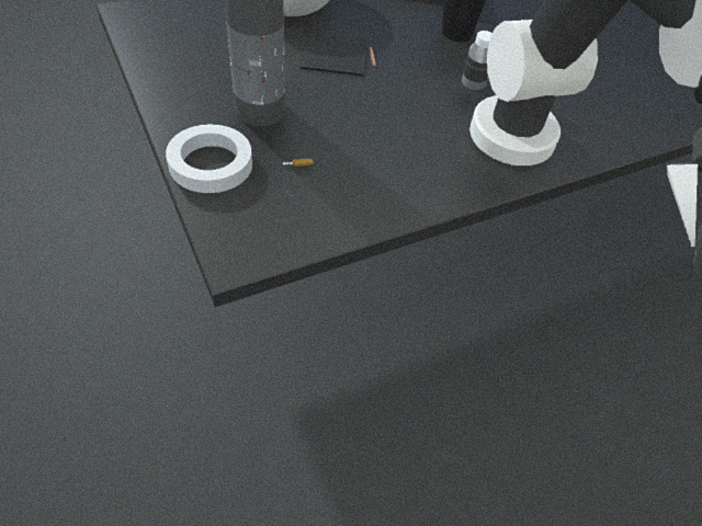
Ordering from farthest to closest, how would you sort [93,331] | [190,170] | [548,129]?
[93,331] → [548,129] → [190,170]

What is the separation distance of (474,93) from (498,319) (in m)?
0.654

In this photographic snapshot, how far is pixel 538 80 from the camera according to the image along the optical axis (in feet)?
2.598

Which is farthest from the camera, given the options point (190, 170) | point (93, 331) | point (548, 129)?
point (93, 331)

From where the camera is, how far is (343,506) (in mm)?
1177

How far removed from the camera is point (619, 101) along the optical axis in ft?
3.388

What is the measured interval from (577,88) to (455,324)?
748 millimetres

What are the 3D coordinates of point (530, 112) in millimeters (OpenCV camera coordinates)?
(261, -220, 857)

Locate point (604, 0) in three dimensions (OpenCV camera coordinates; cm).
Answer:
(29.0, -30.0, 66.6)

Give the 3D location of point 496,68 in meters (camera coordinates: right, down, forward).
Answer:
(0.208, -0.279, 0.845)

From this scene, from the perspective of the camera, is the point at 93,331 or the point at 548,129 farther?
the point at 93,331

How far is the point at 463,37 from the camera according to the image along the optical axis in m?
1.100

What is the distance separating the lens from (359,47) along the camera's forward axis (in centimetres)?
105.7

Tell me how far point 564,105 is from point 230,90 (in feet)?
1.836

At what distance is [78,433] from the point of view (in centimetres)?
123.6

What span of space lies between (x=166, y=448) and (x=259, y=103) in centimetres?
73.7

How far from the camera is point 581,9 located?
68.7cm

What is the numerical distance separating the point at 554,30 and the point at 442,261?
0.892 m

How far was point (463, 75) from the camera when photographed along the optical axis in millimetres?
1019

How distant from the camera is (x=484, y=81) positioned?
3.306 feet

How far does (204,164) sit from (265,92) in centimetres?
13.6

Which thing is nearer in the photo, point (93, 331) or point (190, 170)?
point (190, 170)
